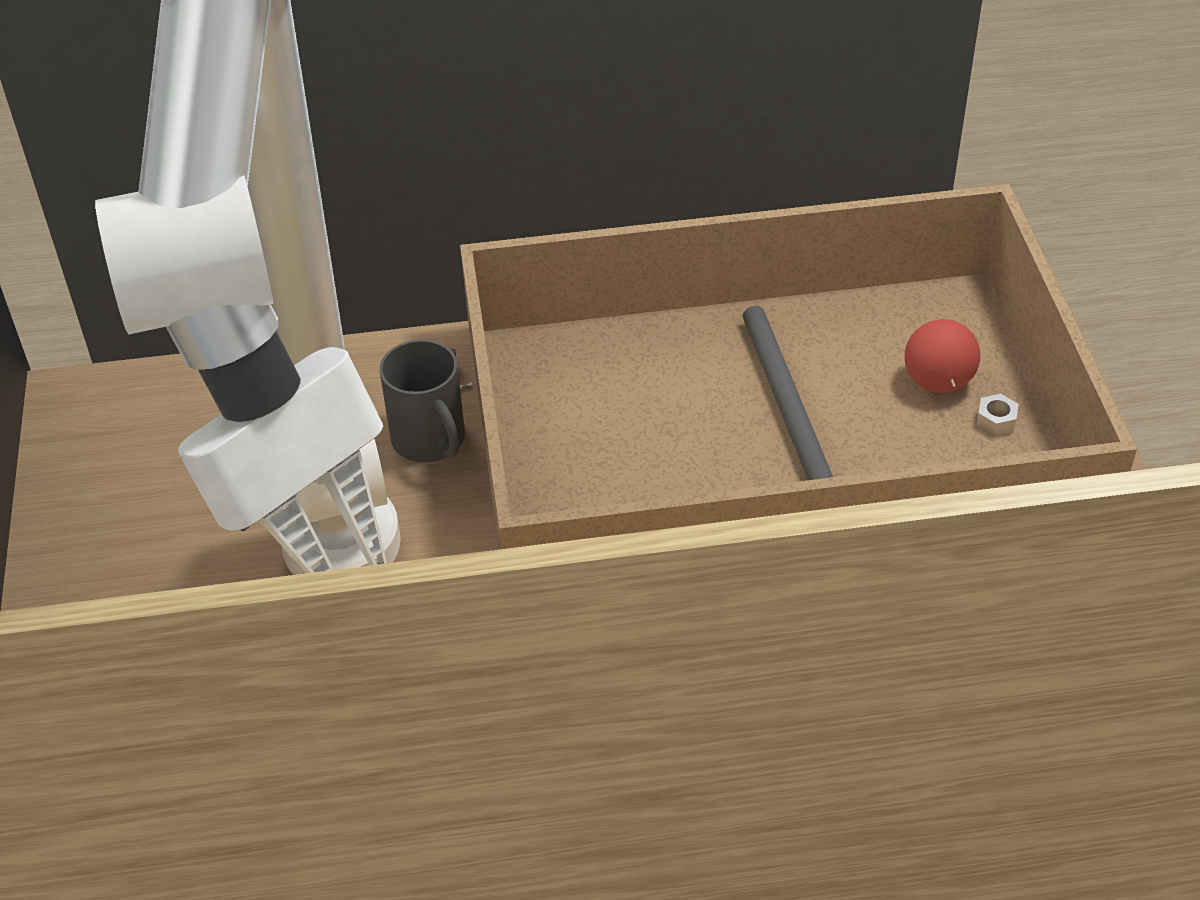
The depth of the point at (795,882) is 1.58 m.
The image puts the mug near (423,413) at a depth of 1.78 m.
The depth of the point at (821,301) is 1.98 m.
